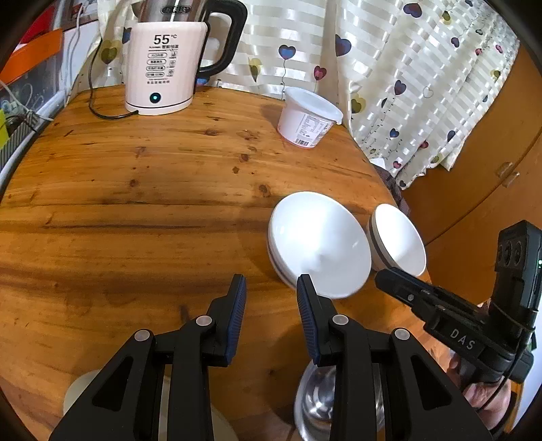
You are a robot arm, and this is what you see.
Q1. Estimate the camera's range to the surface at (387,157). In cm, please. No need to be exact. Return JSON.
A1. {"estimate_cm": 84}

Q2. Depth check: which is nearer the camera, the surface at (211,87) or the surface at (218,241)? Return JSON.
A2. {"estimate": "surface at (218,241)"}

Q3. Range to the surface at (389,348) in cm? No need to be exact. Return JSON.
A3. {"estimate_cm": 6}

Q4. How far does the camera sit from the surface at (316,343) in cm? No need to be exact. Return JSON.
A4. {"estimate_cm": 7}

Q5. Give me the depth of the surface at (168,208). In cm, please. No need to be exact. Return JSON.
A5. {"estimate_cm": 22}

